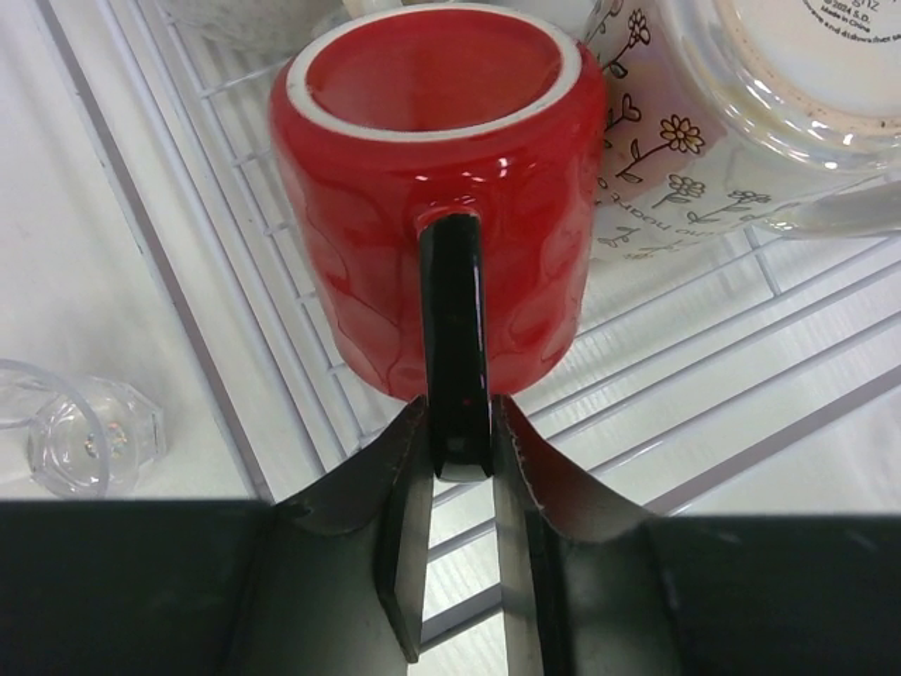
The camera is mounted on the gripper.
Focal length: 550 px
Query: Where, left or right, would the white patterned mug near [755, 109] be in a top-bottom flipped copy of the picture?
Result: Right
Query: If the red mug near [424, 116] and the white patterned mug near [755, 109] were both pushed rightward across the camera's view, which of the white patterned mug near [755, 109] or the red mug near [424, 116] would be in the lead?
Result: The white patterned mug
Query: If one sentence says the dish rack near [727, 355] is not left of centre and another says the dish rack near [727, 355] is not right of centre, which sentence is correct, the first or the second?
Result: The first
